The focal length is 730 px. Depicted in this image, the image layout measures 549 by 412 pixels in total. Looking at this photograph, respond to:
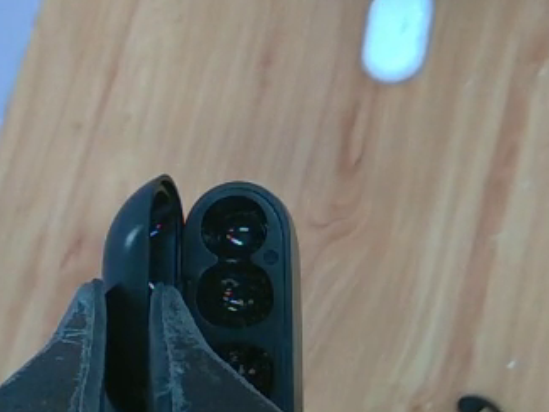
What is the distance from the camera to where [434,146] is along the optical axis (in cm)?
48.4

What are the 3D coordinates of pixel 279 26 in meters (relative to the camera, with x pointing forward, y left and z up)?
(0.556, -0.002, 0.134)

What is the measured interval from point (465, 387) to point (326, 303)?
0.10m

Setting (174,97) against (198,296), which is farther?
(174,97)

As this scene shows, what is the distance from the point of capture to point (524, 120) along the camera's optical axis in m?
0.47

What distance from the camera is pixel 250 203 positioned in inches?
6.30

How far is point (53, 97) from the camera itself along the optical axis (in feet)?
2.09

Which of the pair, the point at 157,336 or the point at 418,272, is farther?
the point at 418,272

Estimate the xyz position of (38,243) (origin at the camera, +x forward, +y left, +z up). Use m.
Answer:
(0.599, 0.201, -0.032)

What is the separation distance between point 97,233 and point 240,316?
446 mm

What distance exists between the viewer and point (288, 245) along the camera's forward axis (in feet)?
0.52

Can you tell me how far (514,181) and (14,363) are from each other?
15.70 inches

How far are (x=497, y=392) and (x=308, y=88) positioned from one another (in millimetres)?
234

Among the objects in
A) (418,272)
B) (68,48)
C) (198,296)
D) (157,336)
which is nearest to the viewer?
(157,336)

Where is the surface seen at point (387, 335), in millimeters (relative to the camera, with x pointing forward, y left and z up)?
(465, -66, -79)

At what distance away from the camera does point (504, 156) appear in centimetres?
46.5

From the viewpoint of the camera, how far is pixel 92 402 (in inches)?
3.48

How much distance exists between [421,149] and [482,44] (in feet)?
0.25

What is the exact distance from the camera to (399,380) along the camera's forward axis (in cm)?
45.5

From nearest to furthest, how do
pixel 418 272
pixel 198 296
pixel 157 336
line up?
pixel 157 336, pixel 198 296, pixel 418 272

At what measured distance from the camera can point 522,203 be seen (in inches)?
17.89

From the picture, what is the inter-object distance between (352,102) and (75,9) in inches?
11.51

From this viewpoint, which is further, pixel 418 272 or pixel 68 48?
pixel 68 48
